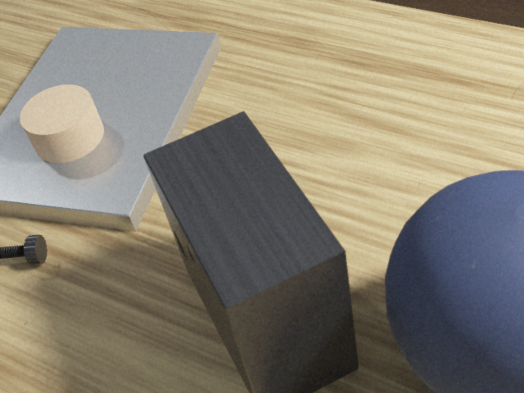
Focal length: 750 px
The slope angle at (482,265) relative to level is 24°.
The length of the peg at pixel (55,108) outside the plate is 0.7 inches.
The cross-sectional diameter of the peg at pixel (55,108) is 1.3 inches.
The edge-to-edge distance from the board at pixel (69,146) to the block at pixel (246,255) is 1.3 inches.
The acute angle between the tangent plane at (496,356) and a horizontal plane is 63°.
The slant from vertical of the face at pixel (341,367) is 0°.
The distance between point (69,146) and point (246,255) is 5.7 inches.
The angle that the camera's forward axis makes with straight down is 42°.
